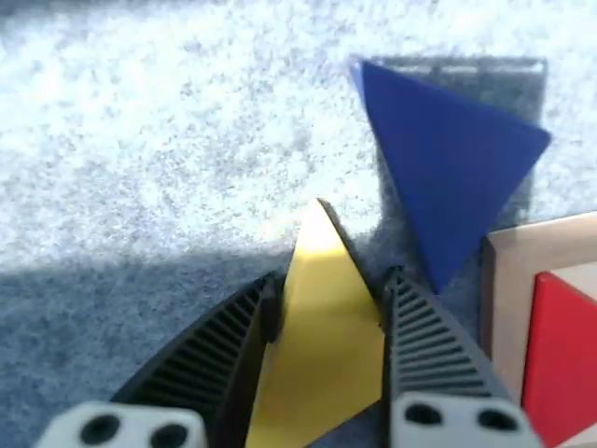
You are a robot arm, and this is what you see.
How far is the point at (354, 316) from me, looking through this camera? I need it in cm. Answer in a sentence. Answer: Seen from the camera, the point at (354, 316) lies at a depth of 11.8 centimetres.
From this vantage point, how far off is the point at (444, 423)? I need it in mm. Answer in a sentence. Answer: Measured from the camera, the point at (444, 423) is 70 millimetres away.
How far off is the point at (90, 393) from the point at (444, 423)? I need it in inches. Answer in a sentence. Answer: The point at (444, 423) and the point at (90, 393) are 4.6 inches apart.
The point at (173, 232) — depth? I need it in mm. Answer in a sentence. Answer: From where the picture was taken, the point at (173, 232) is about 107 millimetres away.
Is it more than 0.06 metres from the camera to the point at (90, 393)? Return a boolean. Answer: true
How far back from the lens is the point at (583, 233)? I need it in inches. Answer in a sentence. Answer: Looking through the camera, the point at (583, 233) is about 4.2 inches away.
